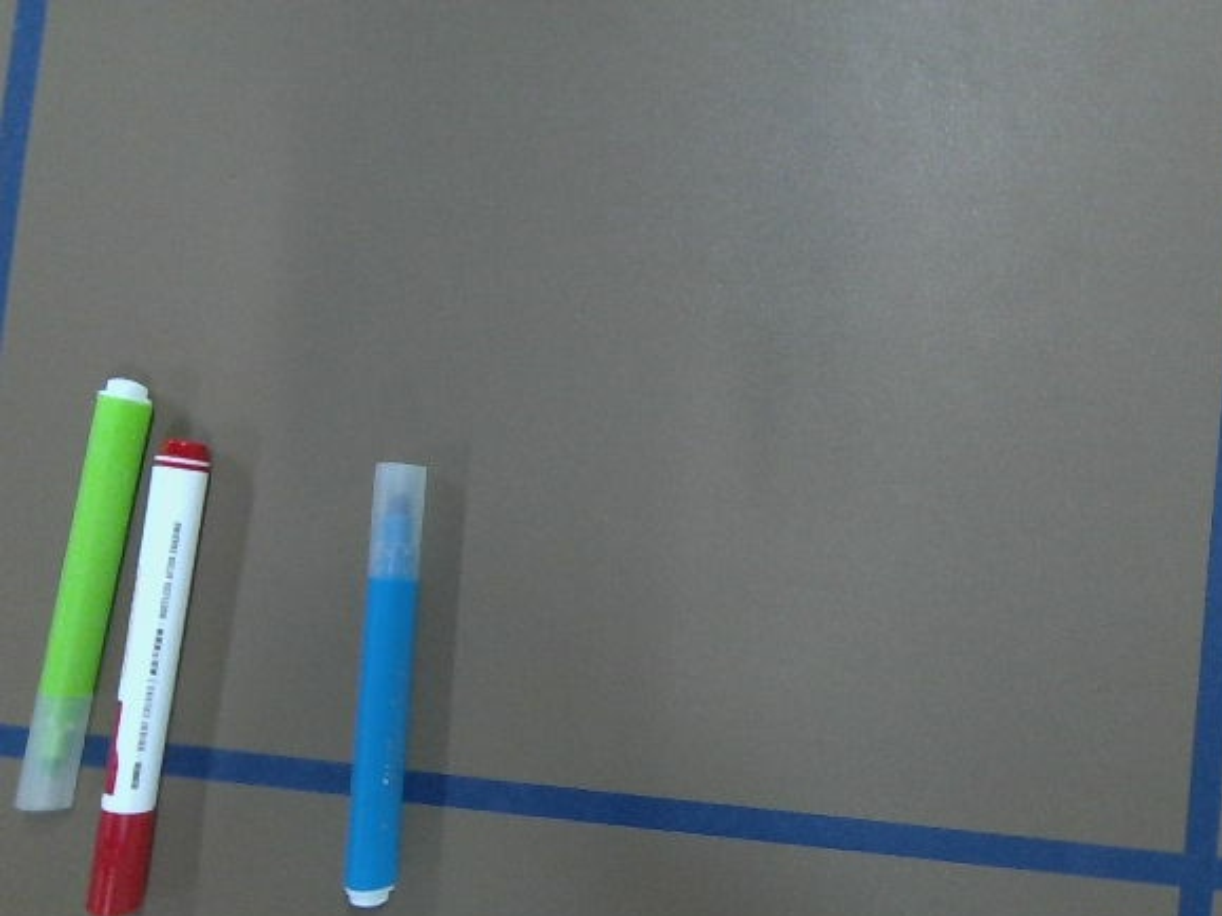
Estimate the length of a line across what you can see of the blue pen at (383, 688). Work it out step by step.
True span ≈ 13.3 cm
Endpoints: (368, 907), (400, 463)
Apparent span = √((400 − 368)² + (907 − 463)²) = 445 px
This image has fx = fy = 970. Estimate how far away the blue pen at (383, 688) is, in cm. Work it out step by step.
Distance = focal length × true span ÷ apparent span = 970 × 13.3 ÷ 445 = 29.0 cm
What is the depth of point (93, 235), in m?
0.32
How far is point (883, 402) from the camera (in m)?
0.31
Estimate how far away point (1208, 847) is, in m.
0.30
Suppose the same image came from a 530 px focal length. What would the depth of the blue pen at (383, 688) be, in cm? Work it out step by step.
Distance = focal length × true span ÷ apparent span = 530 × 13.3 ÷ 445 = 15.8 cm
